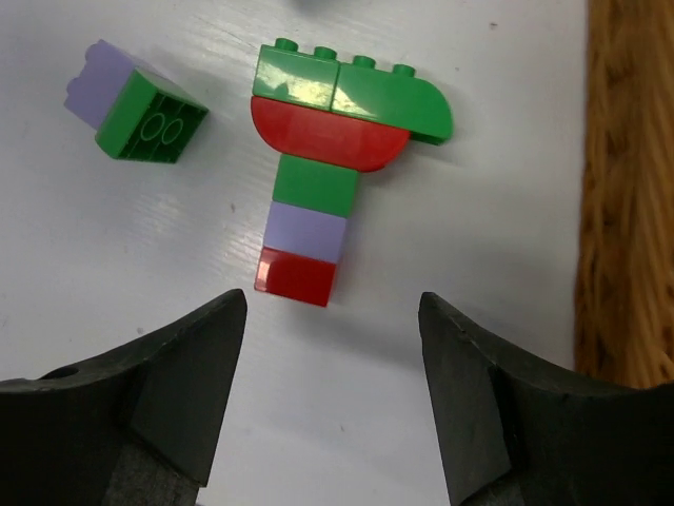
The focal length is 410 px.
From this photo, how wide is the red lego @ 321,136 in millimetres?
18

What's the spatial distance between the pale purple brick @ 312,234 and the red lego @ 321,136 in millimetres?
38

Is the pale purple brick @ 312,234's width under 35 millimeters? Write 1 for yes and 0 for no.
1

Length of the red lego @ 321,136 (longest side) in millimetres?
57

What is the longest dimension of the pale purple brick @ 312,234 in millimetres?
32

